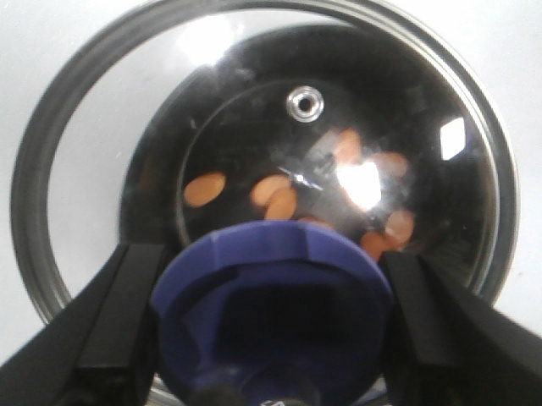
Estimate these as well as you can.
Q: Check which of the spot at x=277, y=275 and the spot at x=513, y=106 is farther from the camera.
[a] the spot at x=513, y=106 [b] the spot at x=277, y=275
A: a
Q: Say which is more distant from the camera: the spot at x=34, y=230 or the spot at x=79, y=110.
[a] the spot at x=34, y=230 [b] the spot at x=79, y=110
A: b
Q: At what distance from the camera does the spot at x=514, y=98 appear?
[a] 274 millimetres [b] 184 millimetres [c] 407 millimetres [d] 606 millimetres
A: a
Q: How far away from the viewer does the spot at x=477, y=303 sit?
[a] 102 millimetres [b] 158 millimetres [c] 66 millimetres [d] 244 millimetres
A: a
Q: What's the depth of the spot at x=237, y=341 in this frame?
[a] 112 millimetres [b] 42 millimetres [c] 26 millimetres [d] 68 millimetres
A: a
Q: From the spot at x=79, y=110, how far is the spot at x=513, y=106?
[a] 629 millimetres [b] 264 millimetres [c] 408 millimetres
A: b
